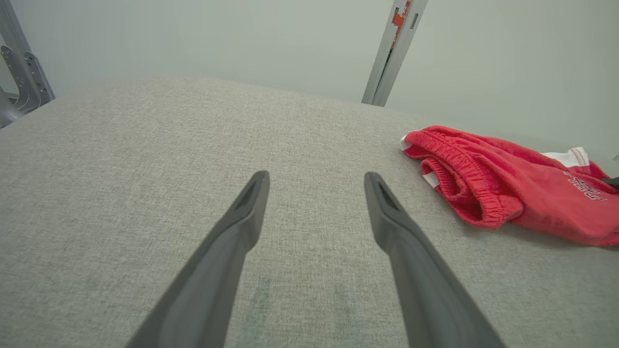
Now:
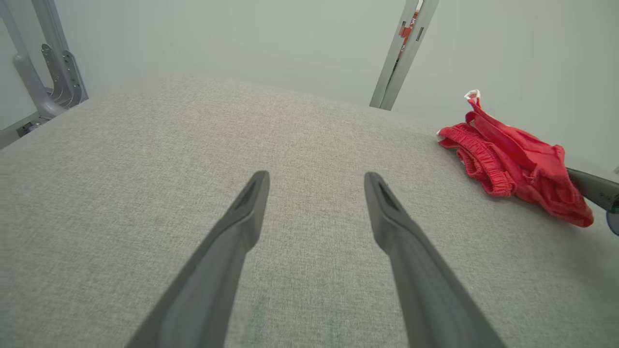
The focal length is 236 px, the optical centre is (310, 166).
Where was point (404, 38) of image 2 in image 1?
[397, 27]
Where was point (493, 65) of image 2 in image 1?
[492, 53]
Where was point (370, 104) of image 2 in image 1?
[362, 100]
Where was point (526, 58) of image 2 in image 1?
[527, 45]
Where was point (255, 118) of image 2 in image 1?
[228, 126]
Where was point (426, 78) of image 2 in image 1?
[421, 69]
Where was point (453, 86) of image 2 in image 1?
[450, 77]
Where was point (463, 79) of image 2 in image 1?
[460, 69]
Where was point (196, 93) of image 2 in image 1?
[159, 97]
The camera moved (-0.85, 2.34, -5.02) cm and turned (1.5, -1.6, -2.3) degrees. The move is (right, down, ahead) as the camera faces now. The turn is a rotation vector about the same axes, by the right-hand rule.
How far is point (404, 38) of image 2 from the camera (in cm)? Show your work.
Match in image 1: (397, 27)
Lens distortion: small
With the camera's turn undone = (397, 27) rotated by (-1.5, 1.6, 2.3) degrees = (409, 37)
Disparity in x = 409 - 404 = 5 px, too small to triangulate
Estimated depth ≈ 64.2 cm
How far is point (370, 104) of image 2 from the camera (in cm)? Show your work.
Match in image 1: (362, 100)
Lens distortion: small
With the camera's turn undone = (362, 100) rotated by (-1.5, 1.6, 2.3) degrees = (371, 108)
Disparity in y = 108 - 104 = 4 px, too small to triangulate
Estimated depth ≈ 75.9 cm
